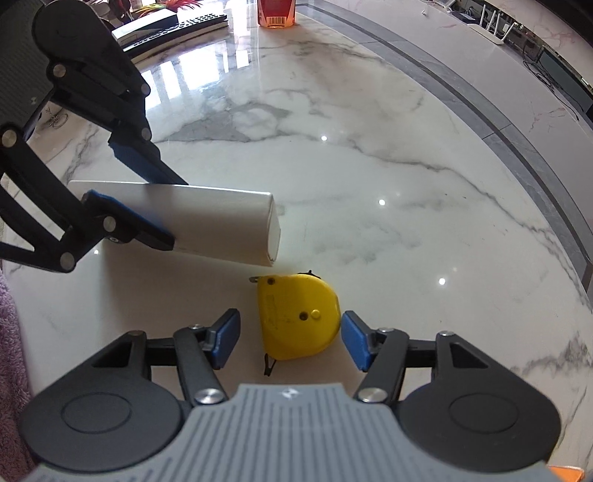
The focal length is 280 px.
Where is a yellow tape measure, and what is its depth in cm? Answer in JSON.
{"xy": [298, 318], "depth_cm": 14.1}
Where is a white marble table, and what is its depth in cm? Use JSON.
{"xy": [370, 167], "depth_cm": 24.0}
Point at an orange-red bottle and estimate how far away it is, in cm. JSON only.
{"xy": [276, 13], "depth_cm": 34.2}
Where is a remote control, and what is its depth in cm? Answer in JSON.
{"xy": [176, 30], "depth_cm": 33.0}
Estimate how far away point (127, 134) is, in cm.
13.2
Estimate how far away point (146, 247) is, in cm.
20.0
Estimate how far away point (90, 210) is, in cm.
10.6
